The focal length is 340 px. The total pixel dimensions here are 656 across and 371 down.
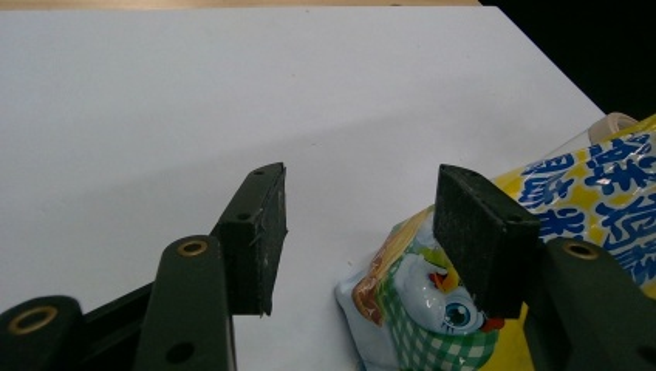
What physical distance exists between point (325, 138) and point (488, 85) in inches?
10.66

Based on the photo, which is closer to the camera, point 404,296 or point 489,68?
point 404,296

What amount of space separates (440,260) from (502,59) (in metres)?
0.45

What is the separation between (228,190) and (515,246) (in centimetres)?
17.4

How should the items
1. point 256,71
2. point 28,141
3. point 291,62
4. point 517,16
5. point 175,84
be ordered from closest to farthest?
1. point 28,141
2. point 175,84
3. point 256,71
4. point 291,62
5. point 517,16

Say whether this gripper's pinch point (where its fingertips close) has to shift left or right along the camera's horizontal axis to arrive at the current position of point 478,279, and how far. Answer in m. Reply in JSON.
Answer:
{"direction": "right", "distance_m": 0.028}

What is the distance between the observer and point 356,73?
1.085 ft

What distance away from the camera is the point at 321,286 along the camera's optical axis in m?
0.20

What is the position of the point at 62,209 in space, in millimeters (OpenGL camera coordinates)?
(-136, -12, -171)

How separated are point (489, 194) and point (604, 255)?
27 mm

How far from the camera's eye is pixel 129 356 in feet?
0.21

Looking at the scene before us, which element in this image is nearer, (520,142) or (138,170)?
(138,170)

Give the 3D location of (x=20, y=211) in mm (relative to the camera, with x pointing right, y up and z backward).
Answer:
(-151, -12, -164)

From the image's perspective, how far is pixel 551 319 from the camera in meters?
0.07

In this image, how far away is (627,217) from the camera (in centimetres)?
11.8

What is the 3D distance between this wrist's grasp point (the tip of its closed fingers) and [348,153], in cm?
16.2

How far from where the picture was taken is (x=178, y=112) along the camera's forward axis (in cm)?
22.9

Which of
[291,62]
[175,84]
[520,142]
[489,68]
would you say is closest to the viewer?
[175,84]

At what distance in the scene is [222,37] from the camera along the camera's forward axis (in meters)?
0.28

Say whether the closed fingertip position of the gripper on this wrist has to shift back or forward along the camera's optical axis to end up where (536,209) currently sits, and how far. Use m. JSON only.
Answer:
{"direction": "forward", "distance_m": 0.019}

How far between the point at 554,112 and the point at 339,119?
0.35 m

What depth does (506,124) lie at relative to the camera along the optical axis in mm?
391

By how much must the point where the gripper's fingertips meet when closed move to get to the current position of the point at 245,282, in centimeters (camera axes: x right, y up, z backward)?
(-2.9, -2.0, 3.5)

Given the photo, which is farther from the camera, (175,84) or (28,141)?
(175,84)

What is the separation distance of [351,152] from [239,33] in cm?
14.7

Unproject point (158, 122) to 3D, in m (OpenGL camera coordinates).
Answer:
(-0.111, 0.041, -0.219)

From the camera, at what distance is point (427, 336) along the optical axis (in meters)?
0.14
